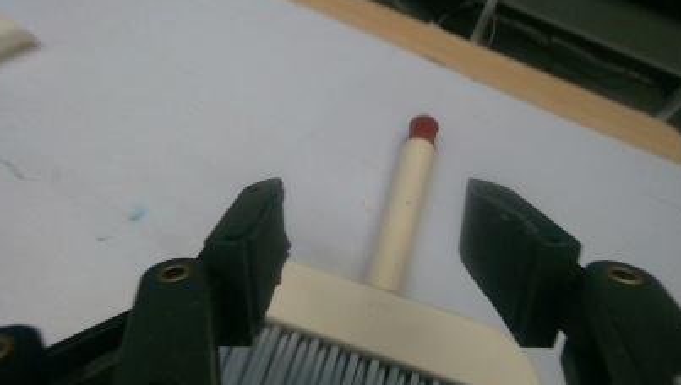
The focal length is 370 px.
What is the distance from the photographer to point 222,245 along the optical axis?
0.234 ft

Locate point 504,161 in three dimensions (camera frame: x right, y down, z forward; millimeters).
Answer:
(126, -24, 281)

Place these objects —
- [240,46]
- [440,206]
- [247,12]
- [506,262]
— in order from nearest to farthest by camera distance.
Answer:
[506,262] < [440,206] < [240,46] < [247,12]

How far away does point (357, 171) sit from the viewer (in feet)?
0.847

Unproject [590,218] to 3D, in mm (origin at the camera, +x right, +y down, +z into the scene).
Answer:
(177, 19, 256)

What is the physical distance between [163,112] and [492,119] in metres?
0.262

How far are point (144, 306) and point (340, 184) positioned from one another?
0.194m

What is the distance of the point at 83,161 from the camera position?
0.777 feet

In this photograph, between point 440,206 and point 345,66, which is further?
point 345,66

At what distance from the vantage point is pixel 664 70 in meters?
1.284

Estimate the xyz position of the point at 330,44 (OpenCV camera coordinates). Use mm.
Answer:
(-9, -139, 347)

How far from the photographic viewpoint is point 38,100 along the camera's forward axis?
0.264 meters

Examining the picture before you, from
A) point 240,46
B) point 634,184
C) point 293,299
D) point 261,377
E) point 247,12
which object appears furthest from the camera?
point 247,12

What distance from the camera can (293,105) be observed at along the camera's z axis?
0.957ft

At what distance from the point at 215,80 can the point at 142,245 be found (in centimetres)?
15.2

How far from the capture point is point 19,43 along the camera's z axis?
29.8 centimetres

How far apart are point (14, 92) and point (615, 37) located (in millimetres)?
1681

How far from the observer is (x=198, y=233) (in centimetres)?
21.6

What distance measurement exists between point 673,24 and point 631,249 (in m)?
1.440

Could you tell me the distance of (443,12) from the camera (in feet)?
5.401

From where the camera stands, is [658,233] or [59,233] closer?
[59,233]

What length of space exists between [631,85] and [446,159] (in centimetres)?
174.1

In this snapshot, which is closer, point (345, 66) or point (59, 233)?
point (59, 233)
